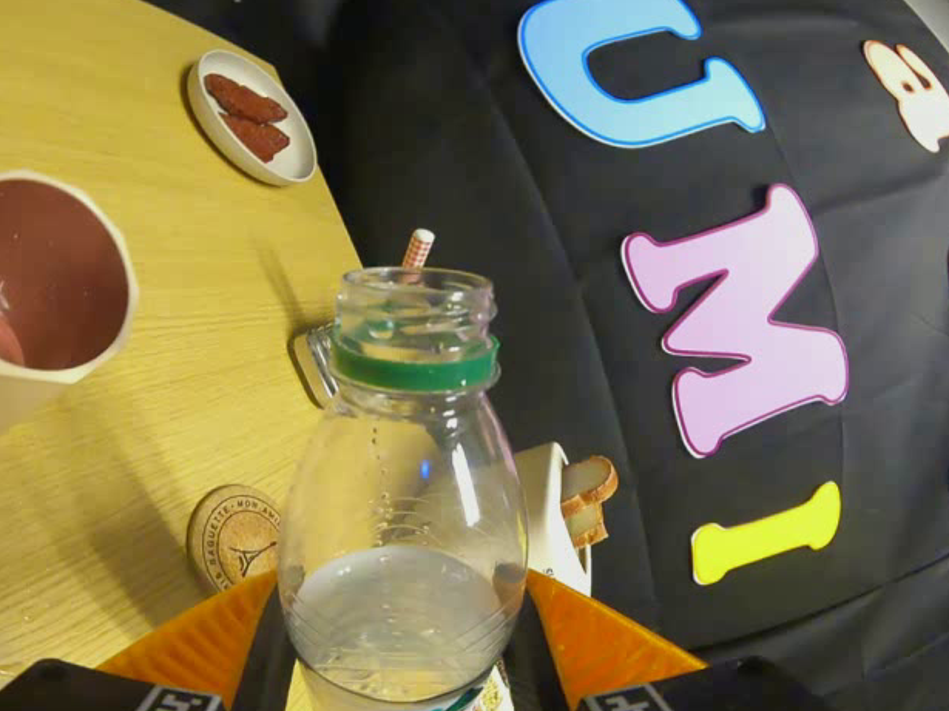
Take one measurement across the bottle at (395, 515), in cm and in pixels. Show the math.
True size ≈ 5.0 cm
Edges: (287, 515), (525, 515)
Size in pixels = 525 - 287 = 238 px
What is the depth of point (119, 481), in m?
0.230
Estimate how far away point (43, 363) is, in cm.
18.6
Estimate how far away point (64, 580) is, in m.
0.175
